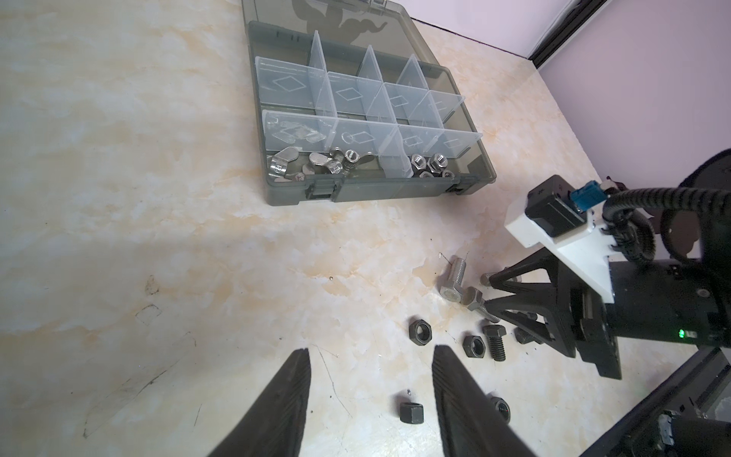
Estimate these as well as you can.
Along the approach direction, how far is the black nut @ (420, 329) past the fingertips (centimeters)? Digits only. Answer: 12.9
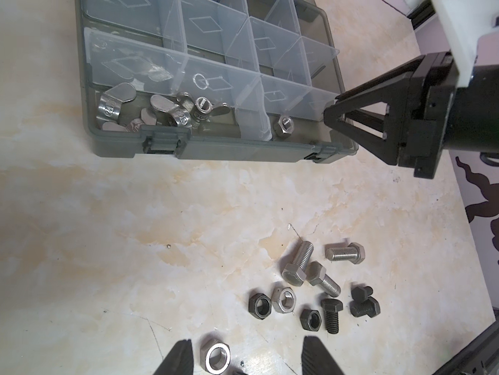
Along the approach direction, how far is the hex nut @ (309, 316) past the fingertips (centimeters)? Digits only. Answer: 13.4
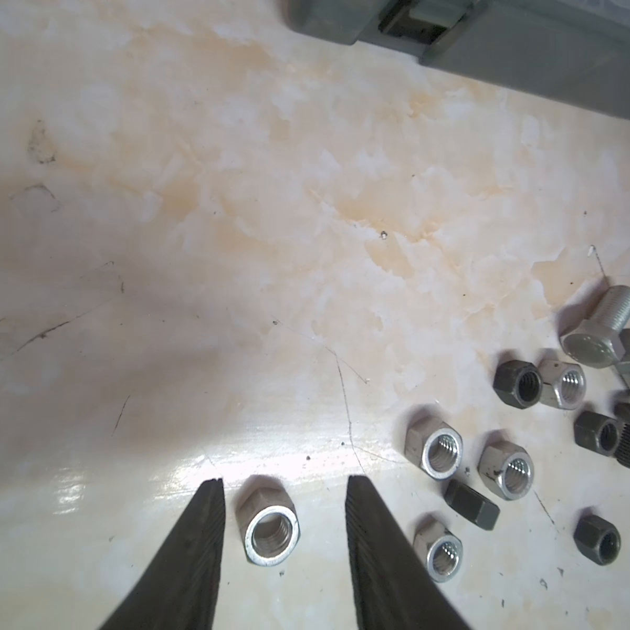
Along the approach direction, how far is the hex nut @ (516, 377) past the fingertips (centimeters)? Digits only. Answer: 8.2
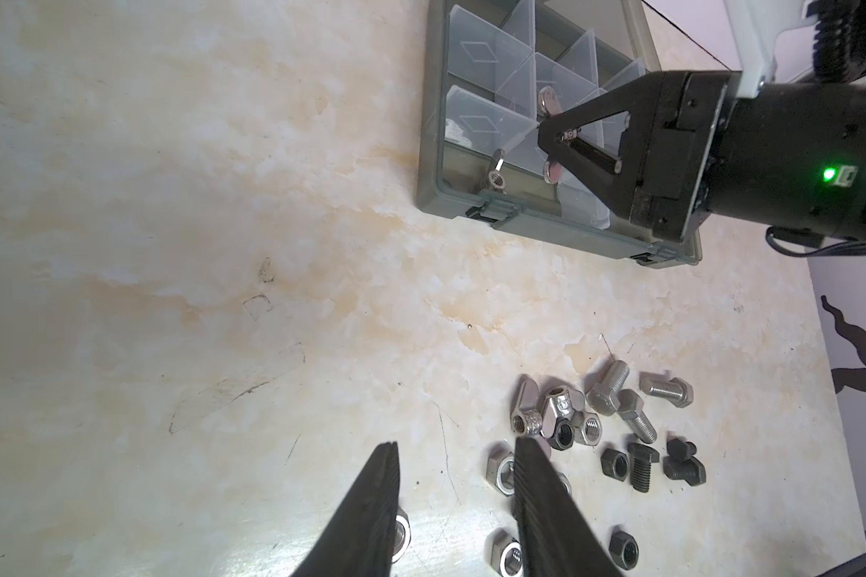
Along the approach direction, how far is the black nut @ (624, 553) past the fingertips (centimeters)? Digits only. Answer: 9.2
